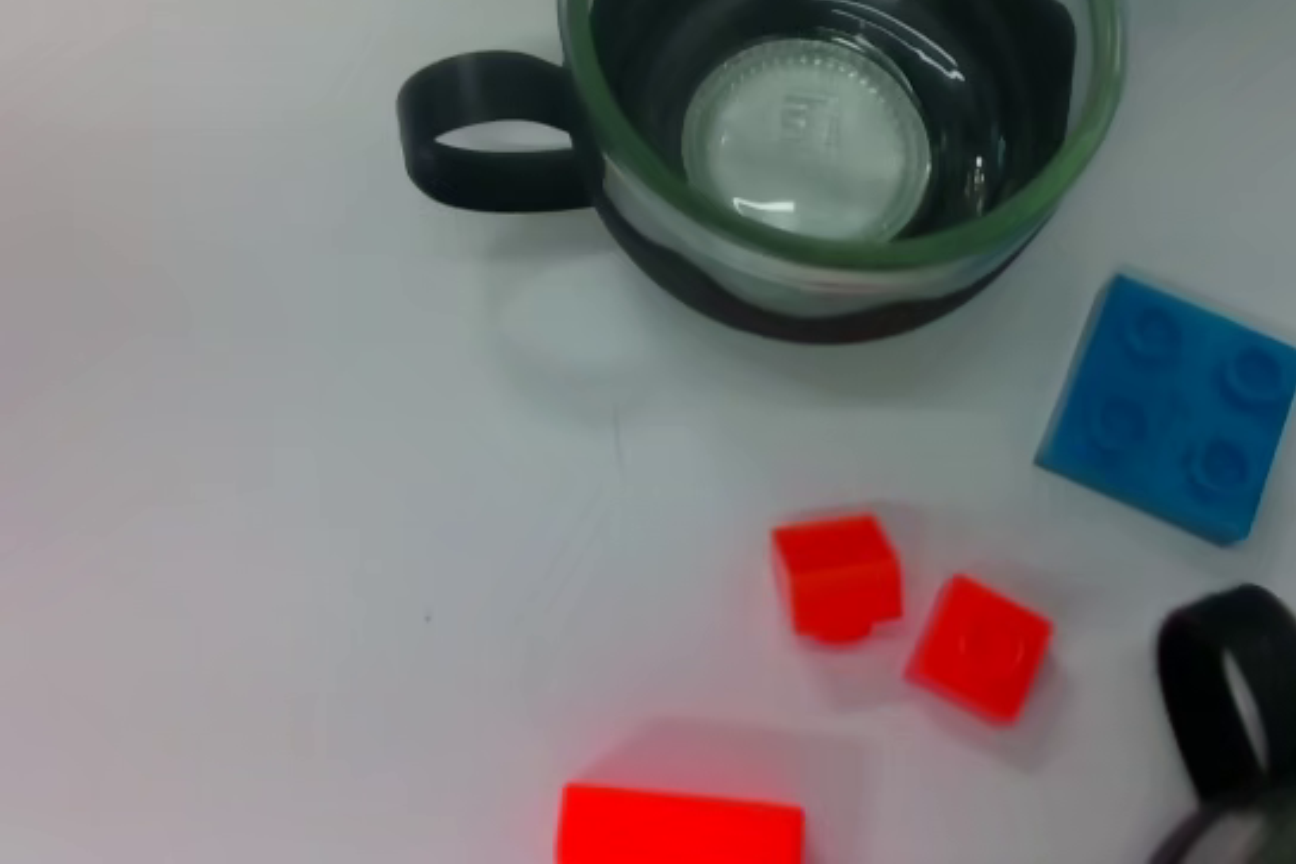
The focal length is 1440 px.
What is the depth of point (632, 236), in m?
0.20
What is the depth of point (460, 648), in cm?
20.3
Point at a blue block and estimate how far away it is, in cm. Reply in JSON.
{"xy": [1168, 424], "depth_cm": 21.7}
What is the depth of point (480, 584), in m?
0.21
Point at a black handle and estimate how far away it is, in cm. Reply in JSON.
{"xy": [1242, 627], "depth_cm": 19.8}
